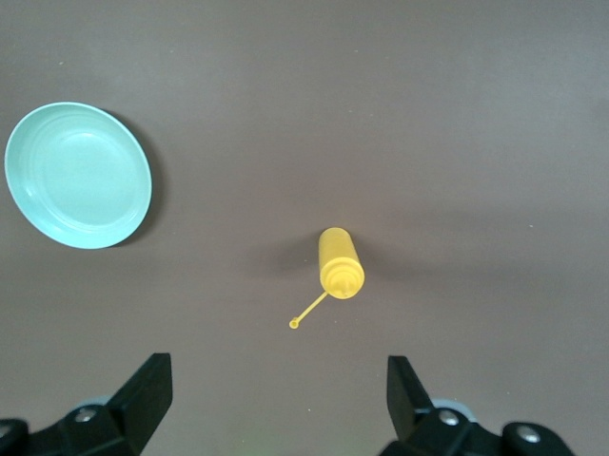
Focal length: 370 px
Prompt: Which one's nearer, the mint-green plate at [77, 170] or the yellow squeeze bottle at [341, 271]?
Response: It looks like the yellow squeeze bottle is nearer.

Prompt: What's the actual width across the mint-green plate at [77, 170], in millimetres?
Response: 198 mm, roughly.

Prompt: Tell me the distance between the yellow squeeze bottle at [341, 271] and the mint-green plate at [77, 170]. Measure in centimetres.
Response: ~39.6 cm

